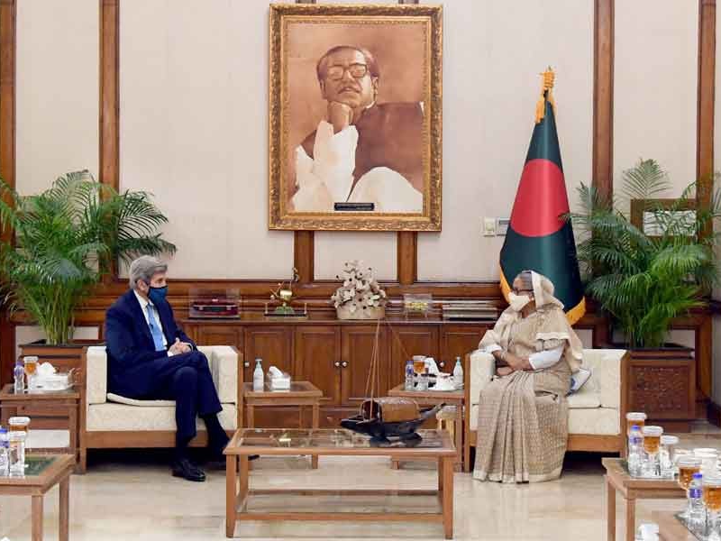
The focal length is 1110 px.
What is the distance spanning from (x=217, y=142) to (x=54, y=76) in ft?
4.44

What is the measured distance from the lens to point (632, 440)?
15.8ft

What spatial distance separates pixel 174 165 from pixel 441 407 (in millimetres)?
3758

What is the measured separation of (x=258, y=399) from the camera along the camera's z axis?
680cm

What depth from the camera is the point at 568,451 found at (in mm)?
7225

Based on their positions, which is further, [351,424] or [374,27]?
[374,27]

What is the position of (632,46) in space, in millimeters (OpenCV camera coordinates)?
(2107, -1737, 8643)

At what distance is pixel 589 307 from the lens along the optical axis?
862 centimetres

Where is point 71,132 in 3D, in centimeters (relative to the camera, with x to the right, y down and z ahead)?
(-223, -107, 855)

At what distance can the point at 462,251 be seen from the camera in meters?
8.65

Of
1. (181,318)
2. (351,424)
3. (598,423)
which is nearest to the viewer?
(351,424)

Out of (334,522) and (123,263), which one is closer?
(334,522)

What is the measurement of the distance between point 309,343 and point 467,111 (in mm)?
2200

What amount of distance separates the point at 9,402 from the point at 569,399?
3363mm

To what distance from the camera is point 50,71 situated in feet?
28.0

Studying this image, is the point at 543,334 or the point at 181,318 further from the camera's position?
the point at 181,318

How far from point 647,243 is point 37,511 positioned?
5.01 metres

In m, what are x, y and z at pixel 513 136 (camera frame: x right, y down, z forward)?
(1.19, -1.04, 8.67)

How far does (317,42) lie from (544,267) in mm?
2453

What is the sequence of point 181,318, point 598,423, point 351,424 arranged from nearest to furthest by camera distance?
point 351,424 → point 598,423 → point 181,318

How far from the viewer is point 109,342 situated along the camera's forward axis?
6645 mm

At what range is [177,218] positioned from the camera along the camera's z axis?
8.60 m

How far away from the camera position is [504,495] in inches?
242
